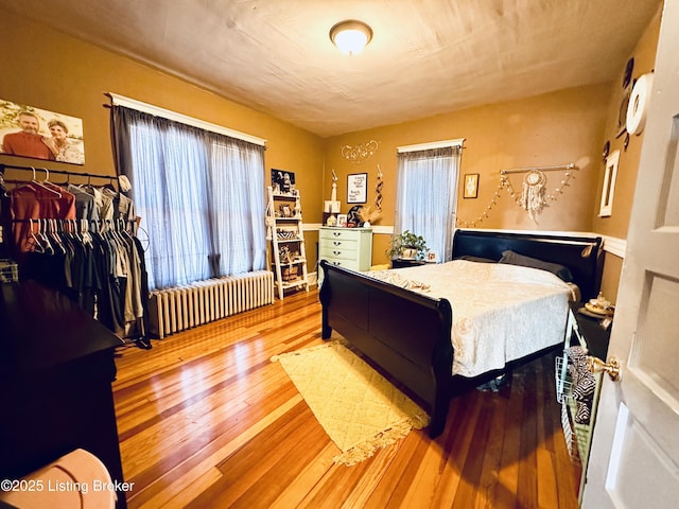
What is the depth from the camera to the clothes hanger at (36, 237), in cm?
199.1
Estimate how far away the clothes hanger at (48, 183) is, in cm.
210.4
